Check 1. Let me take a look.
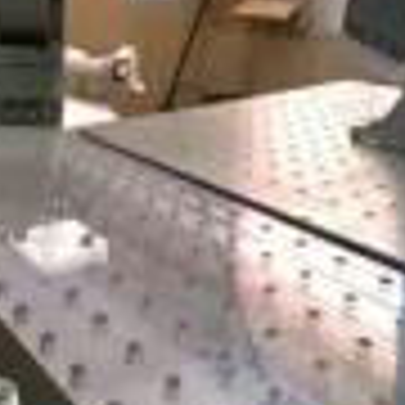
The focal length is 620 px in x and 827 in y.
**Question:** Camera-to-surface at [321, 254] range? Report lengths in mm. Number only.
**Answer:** 323

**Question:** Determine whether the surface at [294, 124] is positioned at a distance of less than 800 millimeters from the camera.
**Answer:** yes

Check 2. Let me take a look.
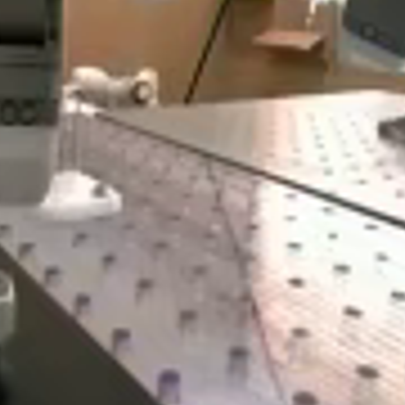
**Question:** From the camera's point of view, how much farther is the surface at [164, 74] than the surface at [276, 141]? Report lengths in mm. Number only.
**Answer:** 2867

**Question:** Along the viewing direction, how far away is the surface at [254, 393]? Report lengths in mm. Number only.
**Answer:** 165

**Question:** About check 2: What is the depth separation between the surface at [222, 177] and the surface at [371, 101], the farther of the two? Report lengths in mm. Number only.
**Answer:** 341

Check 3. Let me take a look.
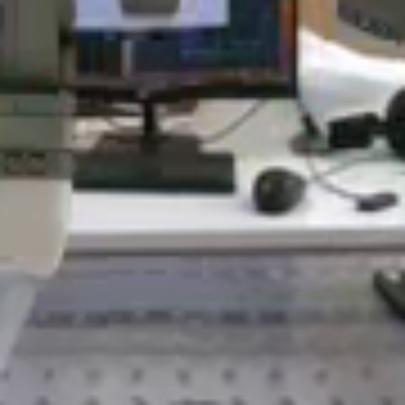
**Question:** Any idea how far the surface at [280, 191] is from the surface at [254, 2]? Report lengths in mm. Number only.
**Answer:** 361

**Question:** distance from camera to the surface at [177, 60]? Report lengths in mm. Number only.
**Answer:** 1102

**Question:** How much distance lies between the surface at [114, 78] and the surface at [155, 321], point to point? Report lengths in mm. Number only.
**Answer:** 766

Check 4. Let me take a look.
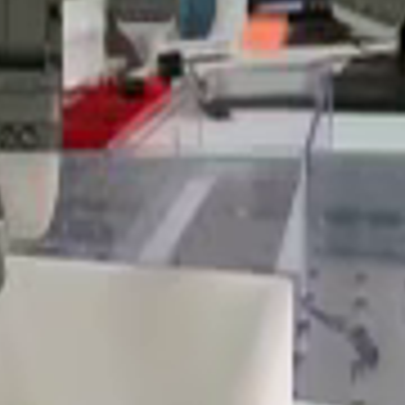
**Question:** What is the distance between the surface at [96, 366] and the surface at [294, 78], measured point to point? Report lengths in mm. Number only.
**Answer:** 324

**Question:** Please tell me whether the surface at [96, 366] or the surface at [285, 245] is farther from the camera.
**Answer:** surface at [285, 245]

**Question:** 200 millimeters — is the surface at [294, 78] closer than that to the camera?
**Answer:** no

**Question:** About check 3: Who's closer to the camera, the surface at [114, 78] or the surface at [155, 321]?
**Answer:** surface at [155, 321]

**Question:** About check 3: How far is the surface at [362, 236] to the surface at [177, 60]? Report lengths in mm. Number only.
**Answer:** 449

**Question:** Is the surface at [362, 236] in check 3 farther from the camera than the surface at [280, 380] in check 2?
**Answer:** yes

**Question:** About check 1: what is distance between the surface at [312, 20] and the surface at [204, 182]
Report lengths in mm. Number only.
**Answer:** 2736

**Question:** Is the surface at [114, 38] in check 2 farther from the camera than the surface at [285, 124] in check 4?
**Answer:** yes

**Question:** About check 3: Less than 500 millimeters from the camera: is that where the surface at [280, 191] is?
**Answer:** no

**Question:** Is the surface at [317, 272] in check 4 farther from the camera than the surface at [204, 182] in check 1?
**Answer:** no

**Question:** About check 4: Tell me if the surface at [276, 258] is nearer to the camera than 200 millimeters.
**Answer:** no

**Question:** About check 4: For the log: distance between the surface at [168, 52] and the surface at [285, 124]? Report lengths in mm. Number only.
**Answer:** 762

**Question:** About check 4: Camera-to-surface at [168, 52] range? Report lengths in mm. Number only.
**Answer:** 1218

